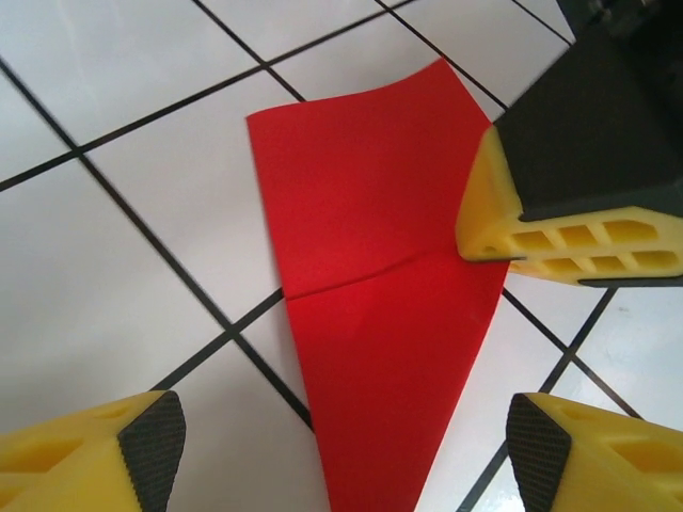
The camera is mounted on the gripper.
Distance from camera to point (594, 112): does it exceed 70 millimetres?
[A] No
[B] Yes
[B]
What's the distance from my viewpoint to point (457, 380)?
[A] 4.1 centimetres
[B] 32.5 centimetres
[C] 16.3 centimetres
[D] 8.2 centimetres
[C]
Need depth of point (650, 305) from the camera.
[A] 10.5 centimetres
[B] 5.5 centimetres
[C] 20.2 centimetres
[C]
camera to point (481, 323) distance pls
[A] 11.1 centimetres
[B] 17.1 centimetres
[B]
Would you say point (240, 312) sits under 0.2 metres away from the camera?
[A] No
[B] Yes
[B]
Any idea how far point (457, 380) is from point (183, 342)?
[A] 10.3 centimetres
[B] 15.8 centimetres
[A]
